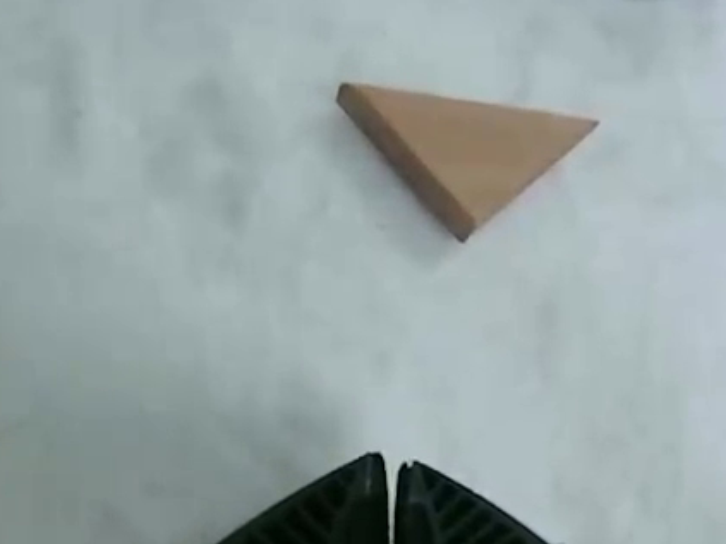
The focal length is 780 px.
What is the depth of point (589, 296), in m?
0.162
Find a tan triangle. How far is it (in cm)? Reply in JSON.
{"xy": [465, 153], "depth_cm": 15.2}
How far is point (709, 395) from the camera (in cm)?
16.6
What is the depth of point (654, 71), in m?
0.171
